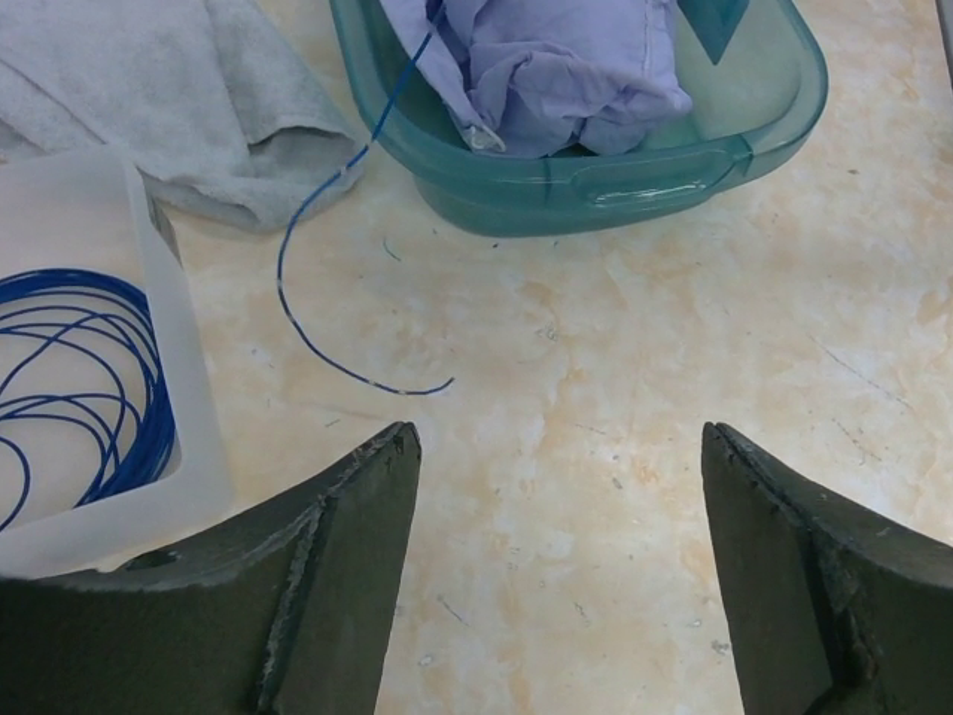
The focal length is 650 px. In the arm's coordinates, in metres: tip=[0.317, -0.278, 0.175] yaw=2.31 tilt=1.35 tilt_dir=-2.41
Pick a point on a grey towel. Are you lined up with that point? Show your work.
Grey towel: pixel (173, 81)
Where the gripper would land if lowered straight down: (542, 565)
Error right in the picture: about -0.201 m
Error up in the picture: about 0.235 m
Picture right, in the arm's axes = (cos(yaw), sin(yaw)) = (cos(2.31), sin(2.31)) = (-0.674, 0.739)
Picture up, in the arm's axes = (-sin(yaw), cos(yaw)) = (-0.739, -0.674)
Move = error right * picture right + error up * picture up = -0.201 * (-0.674, 0.739) + 0.235 * (-0.739, -0.674) = (-0.038, -0.307) m
New position = tip + move = (0.317, -0.278) + (-0.038, -0.307) = (0.279, -0.585) m
Length of the move = sqrt((-0.038)^2 + (-0.307)^2) = 0.309 m
Lined up (within 0.02 m)? 0.309 >= 0.02, so no
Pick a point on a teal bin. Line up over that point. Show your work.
Teal bin: pixel (572, 192)
Where the gripper would land if lowered straight down: (542, 565)
Error right in the picture: about 0.009 m
Error up in the picture: about 0.147 m
Picture right, in the arm's axes = (cos(yaw), sin(yaw)) = (cos(2.31), sin(2.31)) = (-0.674, 0.739)
Picture up, in the arm's axes = (-sin(yaw), cos(yaw)) = (-0.739, -0.674)
Move = error right * picture right + error up * picture up = 0.009 * (-0.674, 0.739) + 0.147 * (-0.739, -0.674) = (-0.115, -0.092) m
New position = tip + move = (0.317, -0.278) + (-0.115, -0.092) = (0.202, -0.370) m
Length of the move = sqrt((-0.115)^2 + (-0.092)^2) = 0.147 m
Lined up before moving (within 0.02 m)? 0.147 >= 0.02, so no
